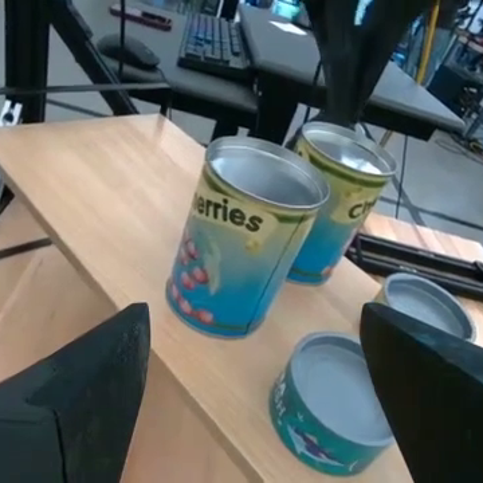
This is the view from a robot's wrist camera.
Input: I'm curious how wide the can seen at (260, 195) is.
A. 20.7 cm
B. 11.1 cm
C. 6.0 cm
Output: C
Input: What's the end-to-end length of the can seen at (260, 195)?
A. 6.7 cm
B. 3.9 cm
C. 11.5 cm
D. 2.2 cm
Output: C
